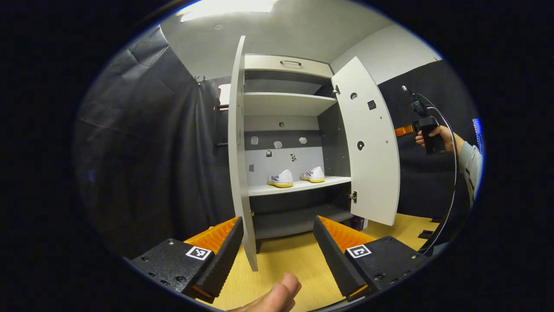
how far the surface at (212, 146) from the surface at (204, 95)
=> 52.3 cm
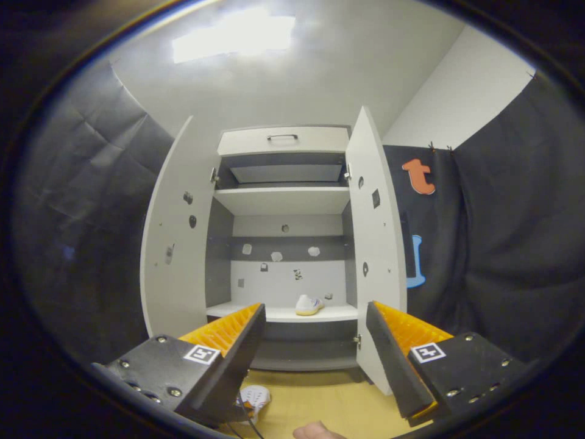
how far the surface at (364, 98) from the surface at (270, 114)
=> 105.5 cm
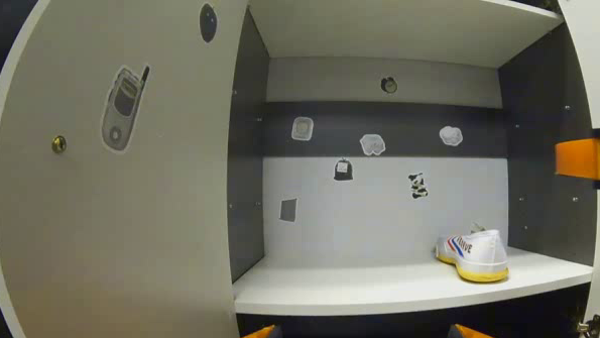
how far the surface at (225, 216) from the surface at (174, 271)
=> 11.3 cm
